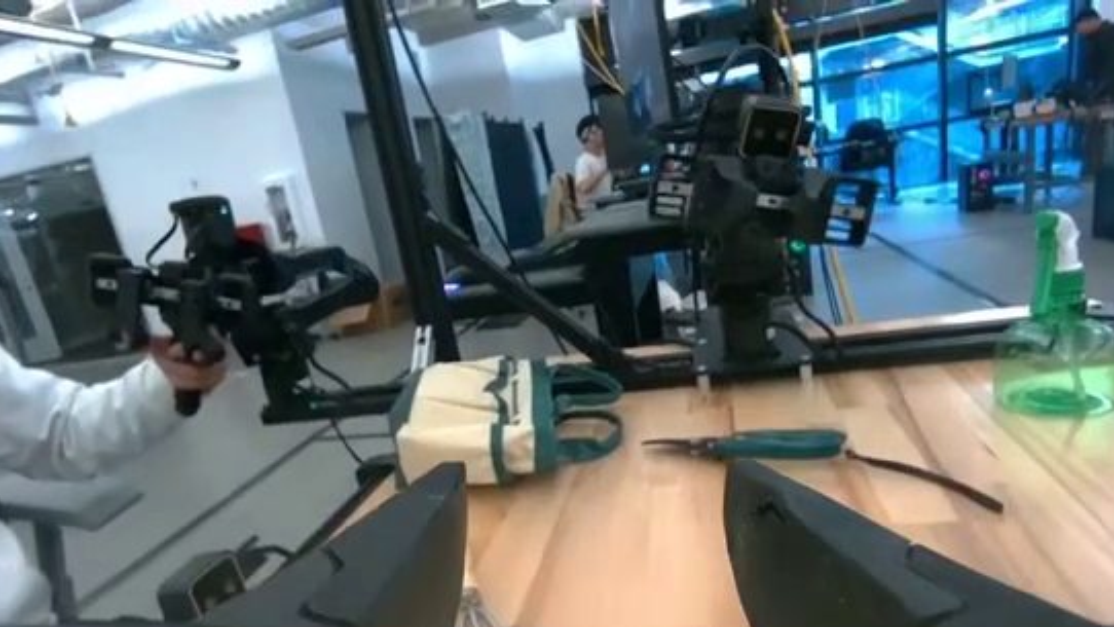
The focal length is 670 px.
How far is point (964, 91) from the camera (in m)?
4.862
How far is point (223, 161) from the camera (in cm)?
486.0
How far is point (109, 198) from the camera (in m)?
4.846
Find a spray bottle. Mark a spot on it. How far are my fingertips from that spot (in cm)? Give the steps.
Where the fingertips would meet: pixel (602, 486), depth ≈ 10.9 cm
Spray bottle: pixel (1061, 352), depth ≈ 52.2 cm
Forward = object depth − fingertip depth = 52.2 − 10.9 = 41.3 cm
Right of the fingertips ≈ 40.3 cm
Down from the fingertips ≈ -3.5 cm
Total distance = √(forward² + right² + down²) = √(41.3² + 40.3² + (-3.5)²) = 57.8 cm
